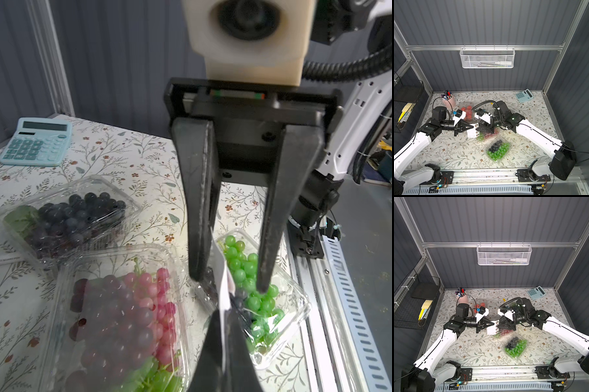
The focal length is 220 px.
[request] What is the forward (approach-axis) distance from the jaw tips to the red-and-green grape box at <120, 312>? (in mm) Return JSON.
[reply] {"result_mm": 117}
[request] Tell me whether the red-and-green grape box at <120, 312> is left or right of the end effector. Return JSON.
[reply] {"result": "left"}
